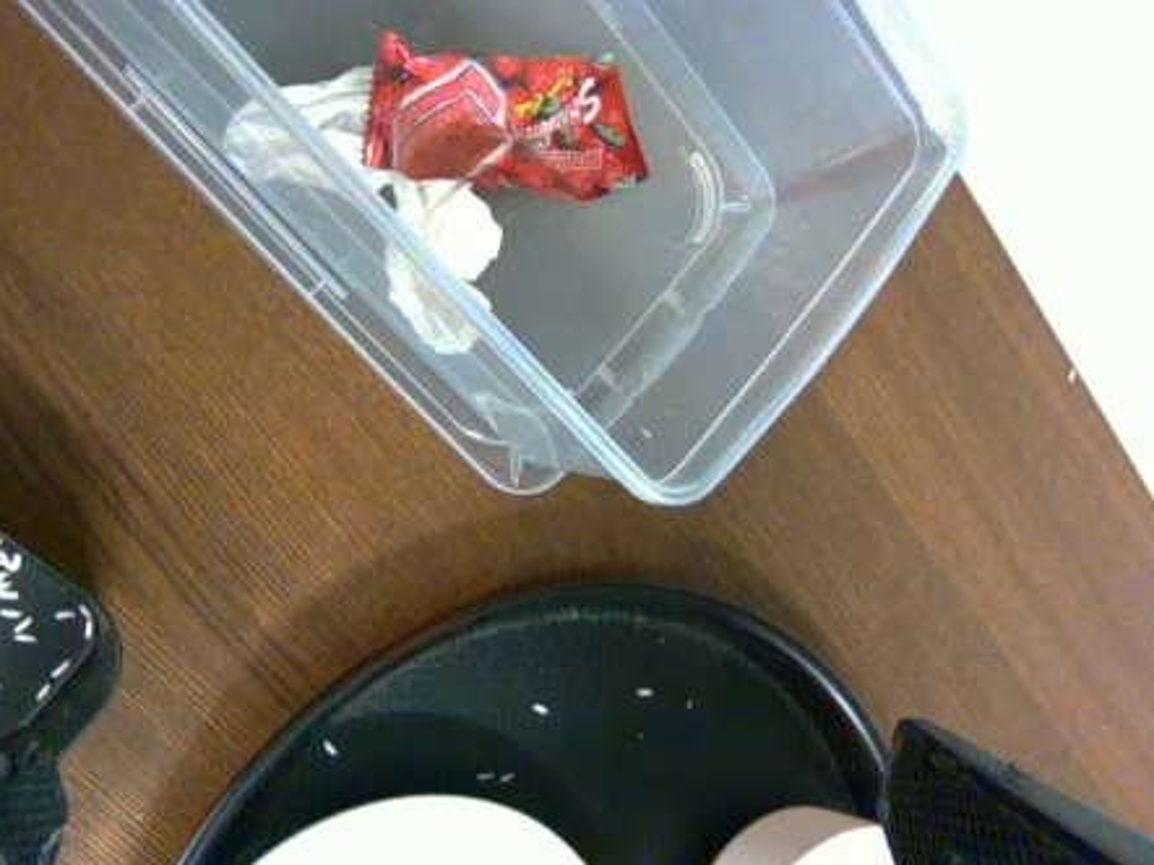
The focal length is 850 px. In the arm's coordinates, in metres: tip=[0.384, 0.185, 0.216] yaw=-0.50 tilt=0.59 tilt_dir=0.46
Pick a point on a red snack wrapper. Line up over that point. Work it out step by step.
Red snack wrapper: pixel (504, 121)
Going straight down, the gripper lands at: (253, 572)
Error right in the picture ~ 0.083 m
Error up in the picture ~ 0.164 m
Picture right, in the arm's axes = (cos(yaw), sin(yaw)) = (cos(-0.50), sin(-0.50)) = (0.878, -0.479)
Picture up, in the arm's axes = (-sin(yaw), cos(yaw)) = (0.479, 0.878)
Move = error right * picture right + error up * picture up = 0.083 * (0.878, -0.479) + 0.164 * (0.479, 0.878) = (0.151, 0.104) m
Target = tip + move = (0.384, 0.185) + (0.151, 0.104) = (0.535, 0.289) m
Length of the move = sqrt(0.151**2 + 0.104**2) = 0.183 m
Already lined up (within 0.02 m)? 0.183 >= 0.02, so no
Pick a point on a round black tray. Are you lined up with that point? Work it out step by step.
Round black tray: pixel (613, 707)
Going straight down, the gripper lands at: (253, 572)
Error right in the picture ~ 0.149 m
Error up in the picture ~ -0.061 m
Picture right, in the arm's axes = (cos(yaw), sin(yaw)) = (cos(-0.50), sin(-0.50)) = (0.878, -0.479)
Picture up, in the arm's axes = (-sin(yaw), cos(yaw)) = (0.479, 0.878)
Move = error right * picture right + error up * picture up = 0.149 * (0.878, -0.479) + (-0.061) * (0.479, 0.878) = (0.102, -0.125) m
Target = tip + move = (0.384, 0.185) + (0.102, -0.125) = (0.486, 0.060) m
Length of the move = sqrt(0.102**2 + (-0.125)**2) = 0.161 m
Lined up (within 0.02 m)? 0.161 >= 0.02, so no
